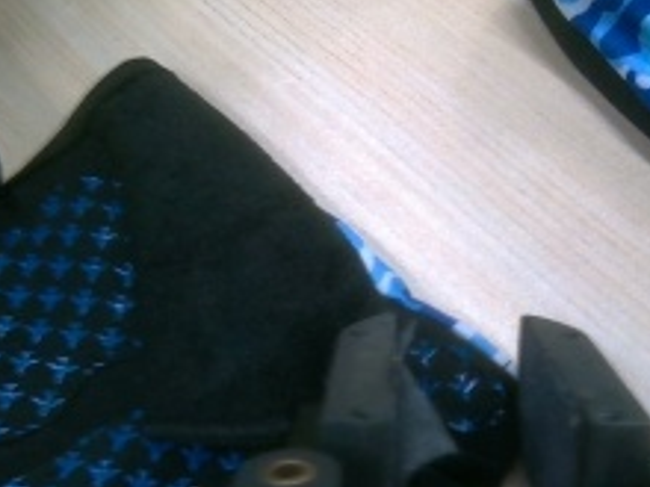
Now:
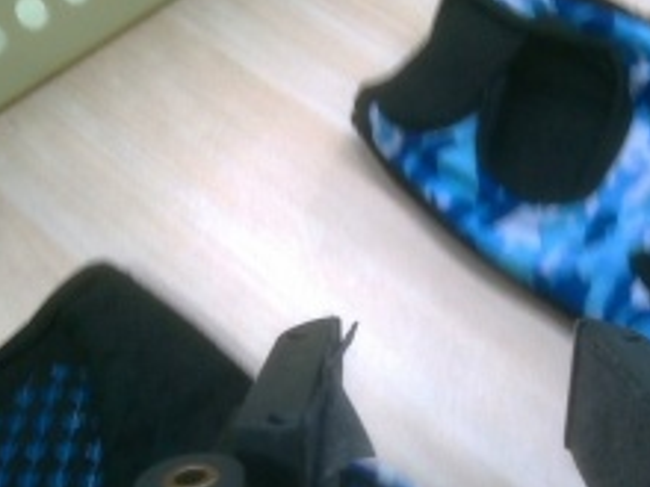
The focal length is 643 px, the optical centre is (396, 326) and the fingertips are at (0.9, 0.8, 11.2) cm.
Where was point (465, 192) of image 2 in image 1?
out of view
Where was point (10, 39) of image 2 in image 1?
out of view
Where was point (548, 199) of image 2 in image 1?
out of view
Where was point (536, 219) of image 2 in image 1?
out of view
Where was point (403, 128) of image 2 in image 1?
out of view
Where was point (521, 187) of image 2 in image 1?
out of view
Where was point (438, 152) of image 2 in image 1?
[644, 12]
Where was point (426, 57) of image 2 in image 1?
out of view
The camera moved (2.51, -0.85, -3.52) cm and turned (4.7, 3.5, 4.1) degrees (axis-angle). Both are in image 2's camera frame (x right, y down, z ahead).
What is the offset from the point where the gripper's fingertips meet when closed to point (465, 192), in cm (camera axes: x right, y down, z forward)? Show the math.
Same point in image 1: out of view, so can't triangulate
Estimated depth: about 16.6 cm
Right of the camera = (x - centre x) * depth / focal length = (465 - 396) * 16.6 / 643 = 1.8 cm
Down from the camera = (y - centre y) * depth / focal length = (192 - 326) * 16.6 / 643 = -3.5 cm
From the fingertips = (right, down, depth) - fingertips = (1.8, -3.5, 16.6) - (0.9, 0.8, 11.2) = (0.9, -4.3, 5.4) cm
Between the fingers? no
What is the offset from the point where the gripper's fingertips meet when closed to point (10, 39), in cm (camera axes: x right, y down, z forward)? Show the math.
Same point in image 1: out of view, so can't triangulate
Estimated depth: about 19.0 cm
Right of the camera: about -11.5 cm
Down from the camera: about -8.6 cm
From the fingertips = (right, down, depth) - fingertips = (-11.5, -8.6, 19.0) - (0.9, 0.8, 11.2) = (-12.4, -9.4, 7.8) cm
Between the fingers? no
